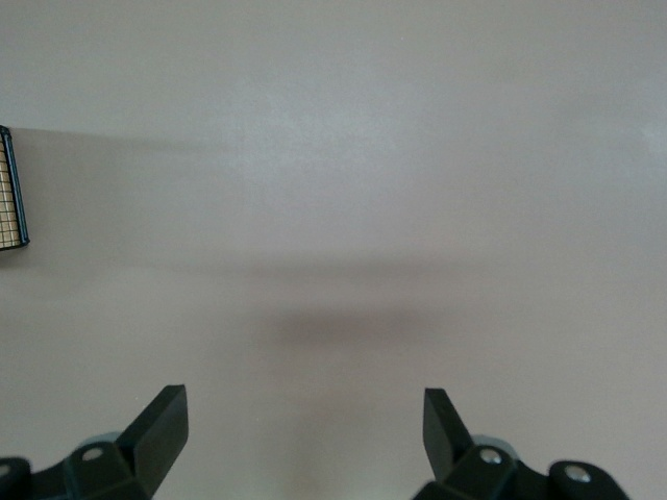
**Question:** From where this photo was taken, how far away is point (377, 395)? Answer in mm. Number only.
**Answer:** 594

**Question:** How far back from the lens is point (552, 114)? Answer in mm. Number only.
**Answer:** 541

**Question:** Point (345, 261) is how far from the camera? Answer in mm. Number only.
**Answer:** 563

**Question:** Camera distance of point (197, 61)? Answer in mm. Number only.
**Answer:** 521

